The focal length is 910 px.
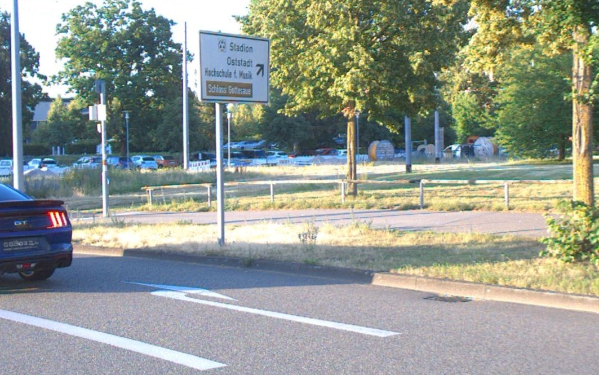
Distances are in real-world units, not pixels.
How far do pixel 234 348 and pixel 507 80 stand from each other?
53433 mm

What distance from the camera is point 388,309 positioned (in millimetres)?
9270

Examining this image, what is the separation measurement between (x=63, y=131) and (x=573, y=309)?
2803 inches

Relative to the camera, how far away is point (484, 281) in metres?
10.4

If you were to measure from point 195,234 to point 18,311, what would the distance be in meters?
6.61

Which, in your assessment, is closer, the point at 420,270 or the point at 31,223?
the point at 31,223

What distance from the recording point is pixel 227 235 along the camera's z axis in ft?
54.6

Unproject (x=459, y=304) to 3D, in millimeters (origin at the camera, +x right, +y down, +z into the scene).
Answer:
(1666, 1162, 9512)

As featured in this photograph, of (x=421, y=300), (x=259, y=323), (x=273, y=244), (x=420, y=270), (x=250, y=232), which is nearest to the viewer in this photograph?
(x=259, y=323)

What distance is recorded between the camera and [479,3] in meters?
13.3

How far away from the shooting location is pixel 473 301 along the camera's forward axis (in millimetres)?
9671

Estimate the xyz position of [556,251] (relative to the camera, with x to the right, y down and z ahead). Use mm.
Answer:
(3441, 811, 12208)

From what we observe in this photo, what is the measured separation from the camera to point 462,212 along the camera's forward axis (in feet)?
65.6

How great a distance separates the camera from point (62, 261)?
35.3ft

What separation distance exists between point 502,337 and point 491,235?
25.7ft

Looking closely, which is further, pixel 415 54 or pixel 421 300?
pixel 415 54

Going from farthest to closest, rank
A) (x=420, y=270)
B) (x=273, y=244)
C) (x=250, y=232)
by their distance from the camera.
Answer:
(x=250, y=232), (x=273, y=244), (x=420, y=270)

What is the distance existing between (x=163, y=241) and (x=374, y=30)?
40.3 feet

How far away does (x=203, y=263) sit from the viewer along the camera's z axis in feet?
45.2

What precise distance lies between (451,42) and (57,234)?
622 inches

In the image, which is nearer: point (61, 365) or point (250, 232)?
point (61, 365)

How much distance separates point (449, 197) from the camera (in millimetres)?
24074

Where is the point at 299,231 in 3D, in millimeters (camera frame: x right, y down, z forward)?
(3, 784, 17074)
